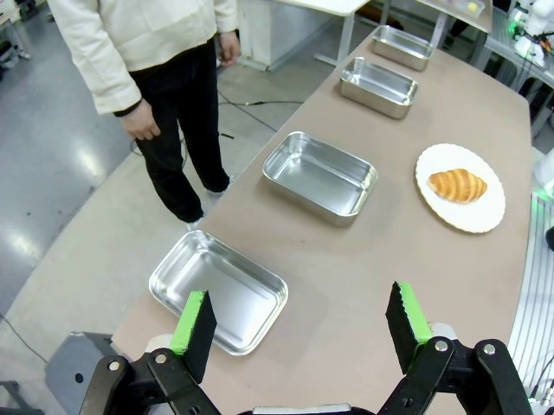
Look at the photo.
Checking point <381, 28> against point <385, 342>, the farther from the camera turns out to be point <381, 28>.
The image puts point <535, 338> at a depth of 22 inches.
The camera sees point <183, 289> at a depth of 19 inches.
